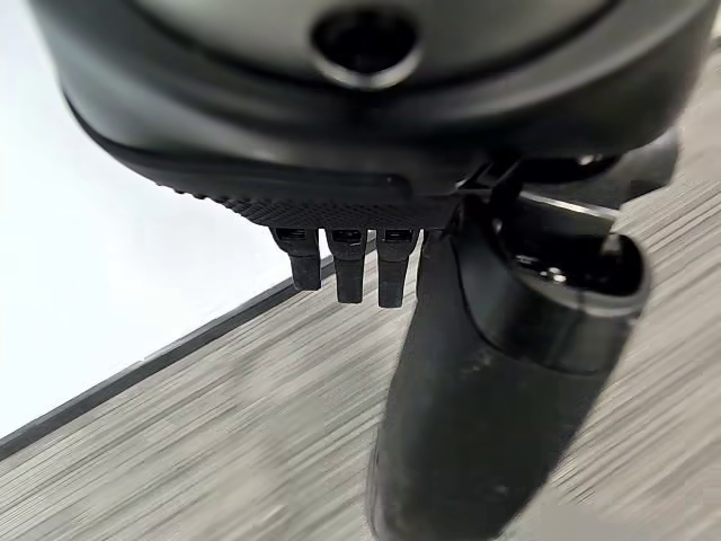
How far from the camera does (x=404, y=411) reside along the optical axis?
0.252 feet

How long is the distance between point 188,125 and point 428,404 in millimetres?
66

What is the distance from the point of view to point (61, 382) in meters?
0.475

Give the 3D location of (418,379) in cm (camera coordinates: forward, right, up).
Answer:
(7.2, 0.9, -2.0)

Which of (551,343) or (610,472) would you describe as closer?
(551,343)

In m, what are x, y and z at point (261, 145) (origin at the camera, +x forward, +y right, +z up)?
(0.055, -0.019, 0.022)

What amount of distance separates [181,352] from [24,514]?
321mm

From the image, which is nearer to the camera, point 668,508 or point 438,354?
point 438,354

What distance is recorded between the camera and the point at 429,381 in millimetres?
70

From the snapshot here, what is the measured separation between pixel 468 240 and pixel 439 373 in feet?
0.087

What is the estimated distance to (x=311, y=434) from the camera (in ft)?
1.662

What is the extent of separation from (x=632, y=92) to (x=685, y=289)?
684 mm

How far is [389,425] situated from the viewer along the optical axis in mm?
83

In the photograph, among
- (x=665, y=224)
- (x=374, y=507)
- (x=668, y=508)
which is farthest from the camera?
(x=665, y=224)

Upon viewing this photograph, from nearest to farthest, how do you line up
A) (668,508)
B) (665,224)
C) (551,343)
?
(551,343) < (668,508) < (665,224)

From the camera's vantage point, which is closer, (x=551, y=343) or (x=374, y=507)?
(x=551, y=343)

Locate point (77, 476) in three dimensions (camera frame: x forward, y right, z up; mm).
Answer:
(499, -442, -286)

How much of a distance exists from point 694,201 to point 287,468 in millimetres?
788

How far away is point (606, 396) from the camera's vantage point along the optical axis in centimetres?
51.0

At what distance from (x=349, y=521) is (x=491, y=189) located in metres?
0.549

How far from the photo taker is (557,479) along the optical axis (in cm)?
48.3

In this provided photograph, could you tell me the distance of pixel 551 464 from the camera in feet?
0.216

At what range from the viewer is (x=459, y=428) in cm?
6.9
